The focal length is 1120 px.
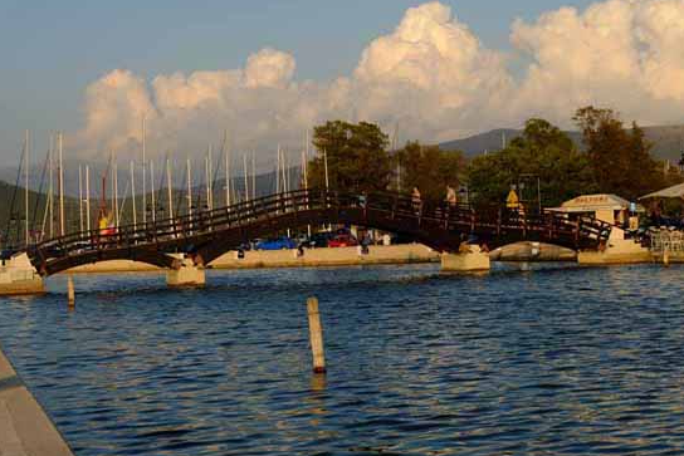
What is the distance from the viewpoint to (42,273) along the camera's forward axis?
2677 inches

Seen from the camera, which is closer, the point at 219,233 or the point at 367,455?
the point at 367,455

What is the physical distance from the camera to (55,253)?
6794 centimetres

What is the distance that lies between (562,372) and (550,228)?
5310 centimetres

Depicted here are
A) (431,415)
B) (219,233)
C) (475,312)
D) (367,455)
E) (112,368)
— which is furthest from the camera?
(219,233)

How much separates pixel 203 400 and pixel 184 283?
49.5 m

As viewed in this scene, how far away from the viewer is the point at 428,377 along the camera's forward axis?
88.5ft

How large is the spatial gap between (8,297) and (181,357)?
36218 millimetres

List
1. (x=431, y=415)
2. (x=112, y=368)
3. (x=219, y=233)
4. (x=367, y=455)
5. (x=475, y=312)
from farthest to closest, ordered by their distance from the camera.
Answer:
(x=219, y=233) > (x=475, y=312) > (x=112, y=368) > (x=431, y=415) > (x=367, y=455)

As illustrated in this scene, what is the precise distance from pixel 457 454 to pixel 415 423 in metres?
2.80

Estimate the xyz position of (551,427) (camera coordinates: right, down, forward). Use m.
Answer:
(3.72, 3.55, 20.01)

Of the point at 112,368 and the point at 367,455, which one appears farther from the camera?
the point at 112,368

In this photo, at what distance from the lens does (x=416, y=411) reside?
2215 cm

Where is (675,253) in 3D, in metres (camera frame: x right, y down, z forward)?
(22.31, 1.68, 75.25)

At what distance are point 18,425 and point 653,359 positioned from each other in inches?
667

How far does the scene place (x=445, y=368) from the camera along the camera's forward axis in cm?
2850

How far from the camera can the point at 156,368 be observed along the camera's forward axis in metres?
30.4

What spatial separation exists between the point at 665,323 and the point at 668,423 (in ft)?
62.0

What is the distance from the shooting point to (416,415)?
21726 mm

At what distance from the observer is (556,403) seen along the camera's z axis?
2245cm

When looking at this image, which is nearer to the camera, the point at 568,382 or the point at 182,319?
the point at 568,382

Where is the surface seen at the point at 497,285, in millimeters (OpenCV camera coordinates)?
(8899, 3315, 64473)

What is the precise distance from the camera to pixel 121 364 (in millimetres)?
31544
